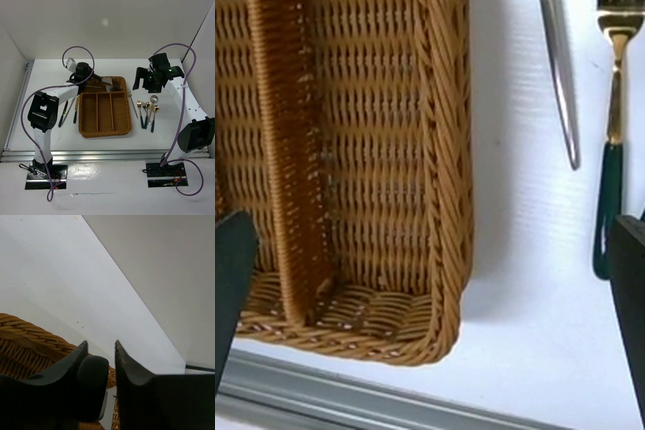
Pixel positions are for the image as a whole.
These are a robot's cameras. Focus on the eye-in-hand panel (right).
How far back from the lens is the gold fork at (617, 75)?
About 316 mm.

quick check: the spot at (408, 10) or the spot at (534, 340) closer to cam?
The spot at (408, 10), by the look of it.

Is the spot at (590, 260) at less than 200 mm from the camera?
no

